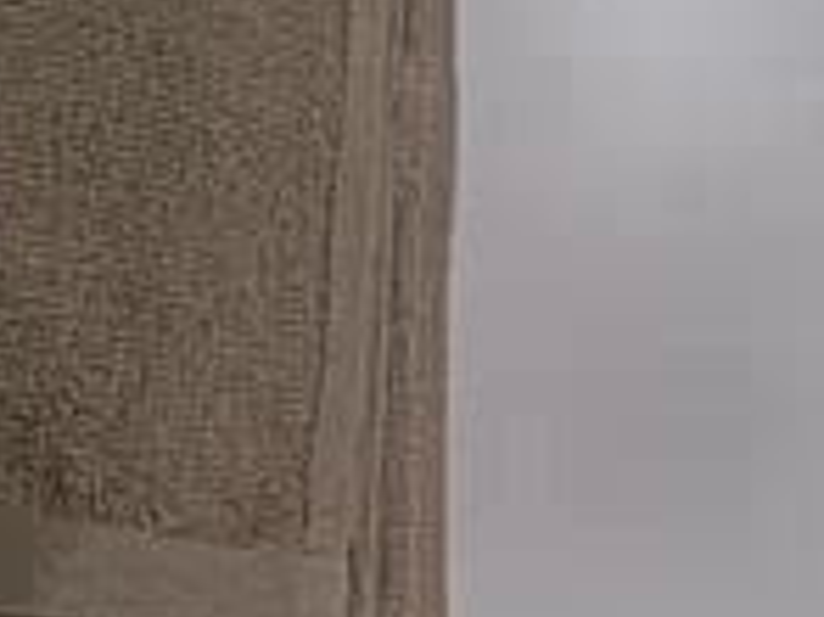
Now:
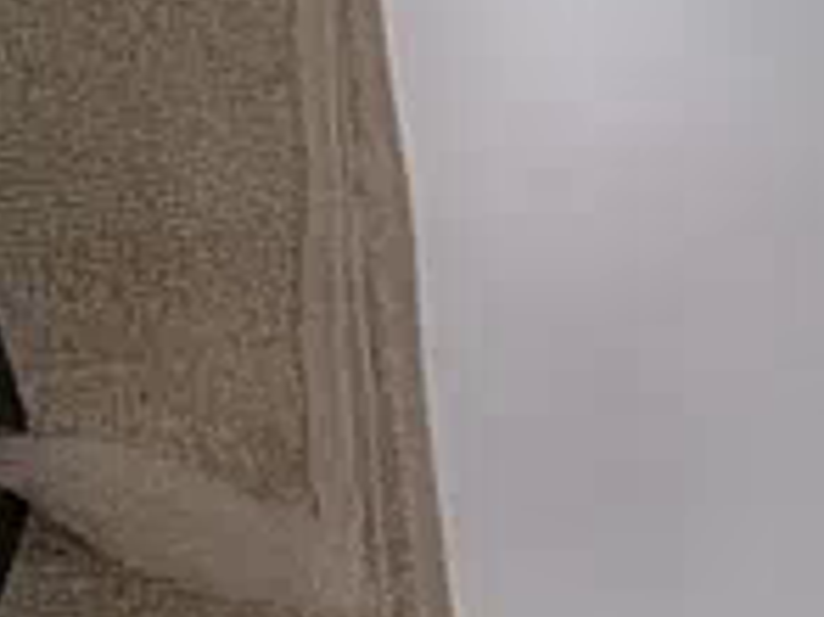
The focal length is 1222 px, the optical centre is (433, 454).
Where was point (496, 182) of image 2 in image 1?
[629, 198]
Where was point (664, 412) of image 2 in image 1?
[792, 451]
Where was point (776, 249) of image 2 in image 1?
out of view
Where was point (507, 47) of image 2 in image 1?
[648, 51]
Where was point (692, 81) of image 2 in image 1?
out of view
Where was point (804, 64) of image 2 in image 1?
out of view
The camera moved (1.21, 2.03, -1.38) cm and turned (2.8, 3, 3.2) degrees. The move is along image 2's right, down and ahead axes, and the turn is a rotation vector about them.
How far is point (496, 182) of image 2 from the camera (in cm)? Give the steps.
In image 1: (629, 198)
Lens distortion: small
Without the rotation = (629, 198) rotated by (-2.8, -3, -3.2) degrees = (550, 253)
Disparity in y = 253 − 182 = 71 px
Pixels from centre = 253 − 454 = -201 px
Depth = (focal length × move down − pixels from centre × move ahead) / disparity = (1222 × 2.03 − (-201) × (-1.38)) / 71 = (2480.66 − 277.38) / 71 = 2203.28 / 71 = 31.0 cm
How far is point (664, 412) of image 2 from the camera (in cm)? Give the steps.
In image 1: (792, 451)
Lens distortion: small
Without the rotation = (792, 451) rotated by (-2.8, -3, -3.2) degrees = (725, 492)
Disparity in y = 492 − 412 = 80 px
Pixels from centre = 492 − 454 = 38 px
Depth = (focal length × move down − pixels from centre × move ahead) / disparity = (1222 × 2.03 − 38 × (-1.38)) / 80 = (2480.66 − (-52.44)) / 80 = 2533.1 / 80 = 31.7 cm
